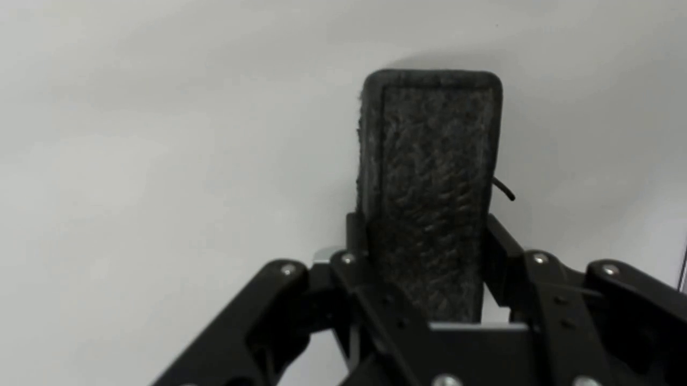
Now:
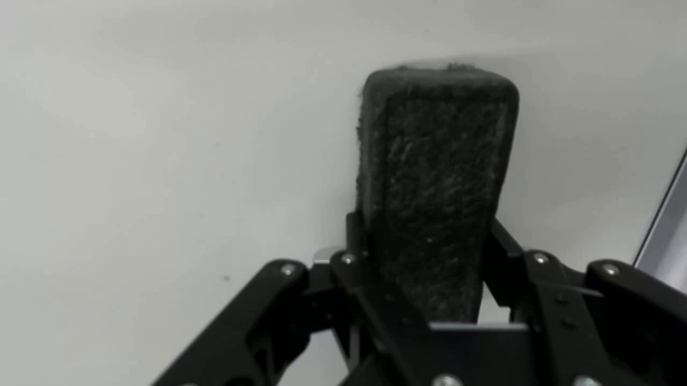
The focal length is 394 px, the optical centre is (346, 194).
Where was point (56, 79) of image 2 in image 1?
[209, 117]
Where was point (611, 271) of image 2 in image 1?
on the gripper
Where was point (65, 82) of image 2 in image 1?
[217, 118]
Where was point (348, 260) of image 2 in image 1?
on the gripper
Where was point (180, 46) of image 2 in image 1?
[304, 72]
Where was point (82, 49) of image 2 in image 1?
[229, 89]
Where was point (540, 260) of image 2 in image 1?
on the gripper
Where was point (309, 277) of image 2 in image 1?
on the gripper
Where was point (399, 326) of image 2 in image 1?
on the gripper
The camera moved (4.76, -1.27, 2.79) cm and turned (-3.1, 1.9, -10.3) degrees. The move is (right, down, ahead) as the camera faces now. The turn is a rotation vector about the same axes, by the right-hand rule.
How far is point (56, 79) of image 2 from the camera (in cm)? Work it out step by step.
Match in image 1: (209, 117)
Lens distortion: small
Without the rotation = (209, 117) rotated by (3.1, -1.9, 10.3) degrees = (211, 68)
Parallax in x = 211 − 56 = 155 px
Pixels from centre = 211 − 346 = -135 px
Depth = (focal length × move right − pixels from centre × move ahead) ÷ parallax = (394 × 4.76 − (-135) × 2.79) ÷ 155 = (1875.44 − (-376.65)) ÷ 155 = 2252.09 ÷ 155 = 14.5 cm
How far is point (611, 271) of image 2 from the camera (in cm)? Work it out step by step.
Match in image 1: it moves with the camera, so can't triangulate
Estimated depth ≈ 11.5 cm
